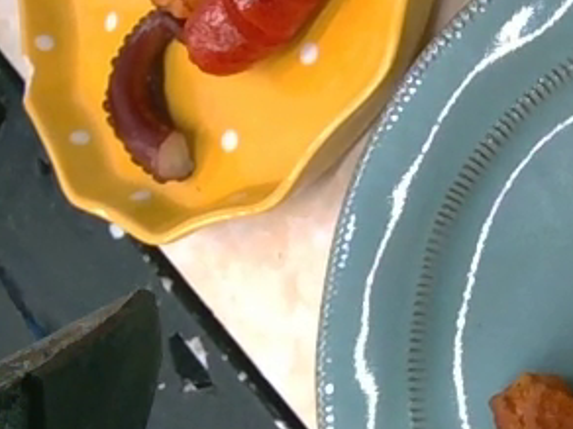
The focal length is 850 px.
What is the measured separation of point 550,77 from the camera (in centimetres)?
19.8

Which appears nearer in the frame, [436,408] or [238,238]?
[436,408]

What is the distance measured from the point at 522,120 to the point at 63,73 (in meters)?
0.20

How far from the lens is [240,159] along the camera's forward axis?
0.28m

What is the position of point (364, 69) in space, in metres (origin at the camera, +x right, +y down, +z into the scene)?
(0.023, -0.042, 0.245)

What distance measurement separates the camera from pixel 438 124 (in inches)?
8.45

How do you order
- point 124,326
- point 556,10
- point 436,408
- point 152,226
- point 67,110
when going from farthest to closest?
point 67,110 > point 152,226 > point 436,408 > point 556,10 > point 124,326

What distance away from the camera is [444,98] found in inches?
8.39

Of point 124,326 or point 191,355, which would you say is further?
point 191,355

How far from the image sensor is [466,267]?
0.21 meters

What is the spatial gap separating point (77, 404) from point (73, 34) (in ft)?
0.82

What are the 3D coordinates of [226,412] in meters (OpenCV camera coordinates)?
(-0.018, 0.064, 0.283)

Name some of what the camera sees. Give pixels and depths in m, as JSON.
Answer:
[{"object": "grey-blue plate", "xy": [544, 173], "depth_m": 0.201}]

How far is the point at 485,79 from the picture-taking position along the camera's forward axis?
207mm

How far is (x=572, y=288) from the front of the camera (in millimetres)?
196

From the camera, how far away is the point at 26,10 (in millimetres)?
346

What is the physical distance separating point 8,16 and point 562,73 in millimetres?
287
